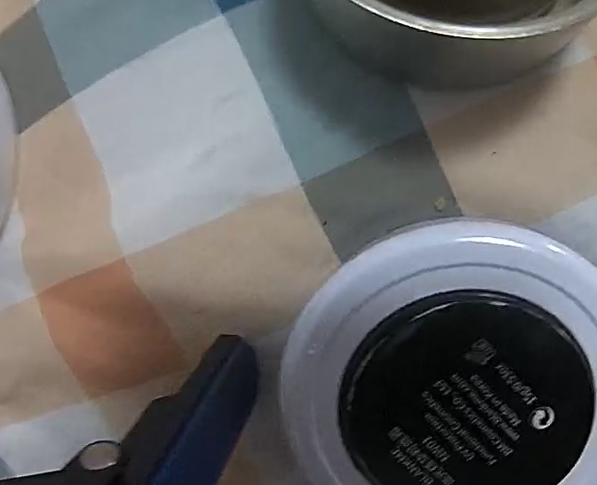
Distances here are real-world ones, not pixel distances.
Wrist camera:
Question: Pixel [248, 345] is how far from pixel [395, 147]? No need to be exact.
Answer: Roughly 2 inches.

Question: How far into the scene is pixel [400, 111], counting from the camera? No need to be exact.
Answer: Roughly 4 inches.

Question: What distance is pixel [542, 155] from the camera at? No need to be exact.
Answer: Roughly 4 inches.

Question: What's the camera's distance to pixel [395, 147]? No need to be exact.
Answer: Roughly 5 inches.

Question: Quick one: depth of pixel [227, 99]? No need to be exact.
Answer: Roughly 5 inches.

Question: How far are pixel [284, 306] and pixel [400, 111] from each other? No need to be exact.
Answer: Roughly 2 inches.

